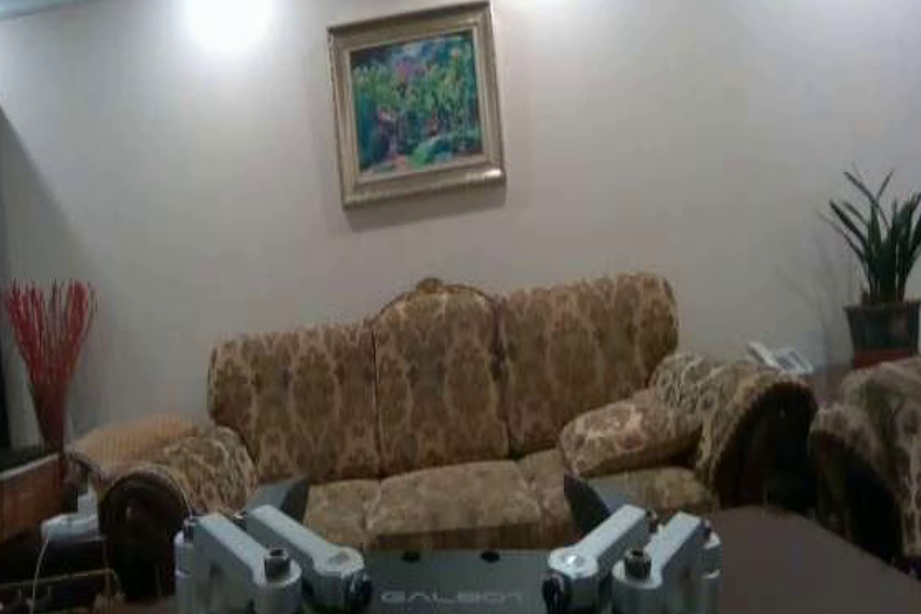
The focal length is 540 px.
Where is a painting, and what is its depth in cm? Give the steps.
Position in the image: (414, 76)
Edges: (336, 111), (497, 97)
Size in the image = sqrt((497 - 336)^2 + (111 - 97)^2) = 162 px
Actual size: about 78.5 cm
Depth = focal length * actual size / size in the image = 540 * 78.5 / 162 = 261.7 cm
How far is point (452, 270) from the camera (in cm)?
262.3
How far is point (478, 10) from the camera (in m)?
2.558
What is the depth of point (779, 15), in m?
2.533
